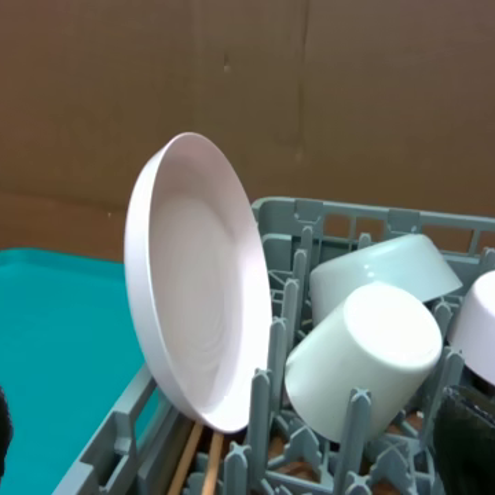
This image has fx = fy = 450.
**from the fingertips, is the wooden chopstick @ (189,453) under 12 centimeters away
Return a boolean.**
false

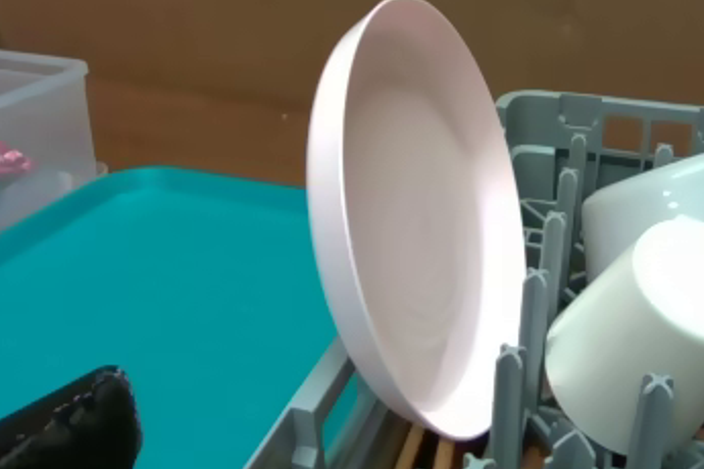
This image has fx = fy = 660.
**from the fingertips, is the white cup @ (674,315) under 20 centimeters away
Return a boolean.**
true

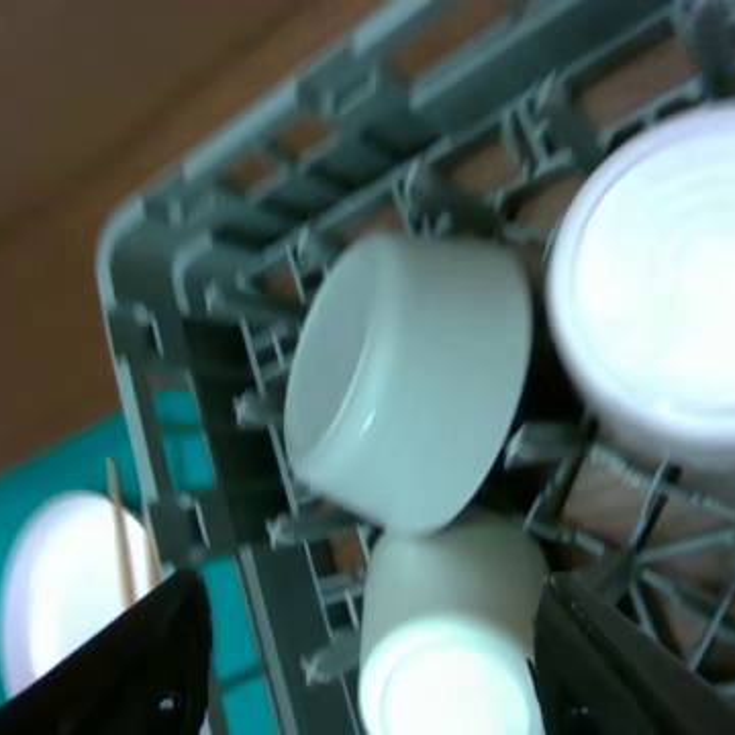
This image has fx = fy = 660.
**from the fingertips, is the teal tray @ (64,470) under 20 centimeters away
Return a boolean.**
false

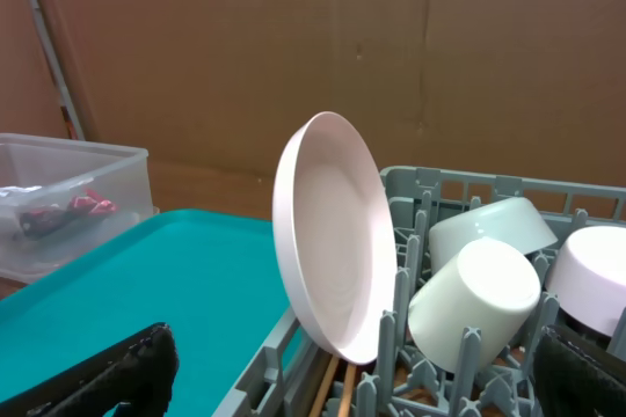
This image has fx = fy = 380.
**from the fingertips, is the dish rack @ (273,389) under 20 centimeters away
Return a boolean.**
true

